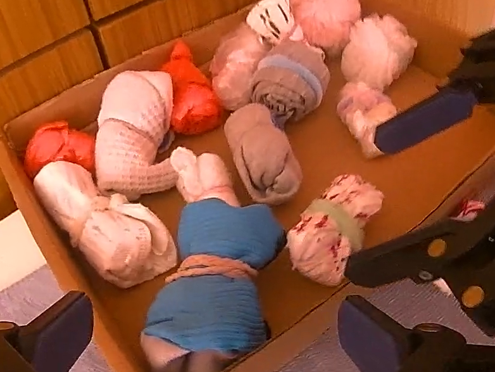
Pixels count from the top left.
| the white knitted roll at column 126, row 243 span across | 36 mm |
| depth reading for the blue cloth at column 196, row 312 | 181 mm |
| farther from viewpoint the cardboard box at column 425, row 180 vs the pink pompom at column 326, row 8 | The pink pompom |
